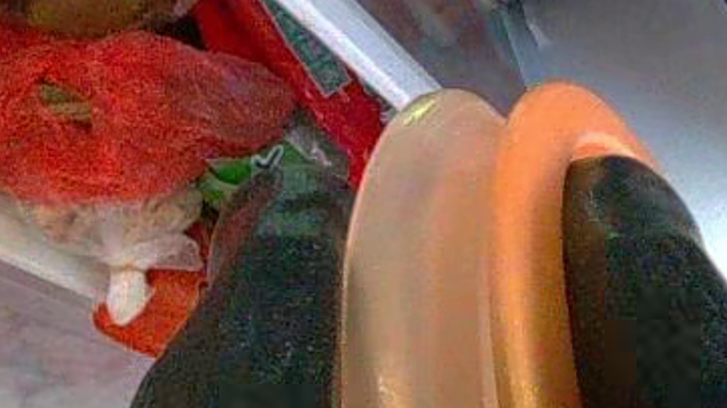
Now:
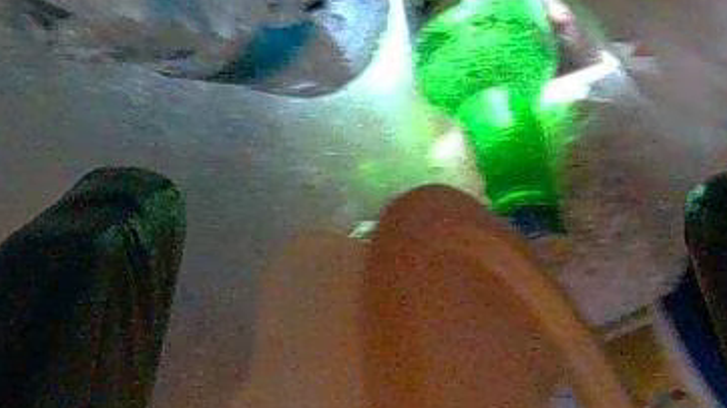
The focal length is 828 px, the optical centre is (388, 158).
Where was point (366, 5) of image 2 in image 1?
out of view
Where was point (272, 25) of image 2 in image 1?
out of view
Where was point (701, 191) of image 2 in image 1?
on the gripper
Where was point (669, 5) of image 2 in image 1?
out of view
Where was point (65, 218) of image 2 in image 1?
on the gripper
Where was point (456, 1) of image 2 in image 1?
out of view
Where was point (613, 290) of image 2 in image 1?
out of view
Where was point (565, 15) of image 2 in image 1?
out of view
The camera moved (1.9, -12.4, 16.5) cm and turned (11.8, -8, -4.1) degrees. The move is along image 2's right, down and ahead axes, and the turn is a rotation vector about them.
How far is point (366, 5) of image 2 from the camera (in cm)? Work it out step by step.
In image 1: out of view, so can't triangulate
Depth ≈ 23.7 cm
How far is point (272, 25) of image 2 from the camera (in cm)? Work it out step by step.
In image 1: out of view, so can't triangulate
Depth ≈ 20.0 cm
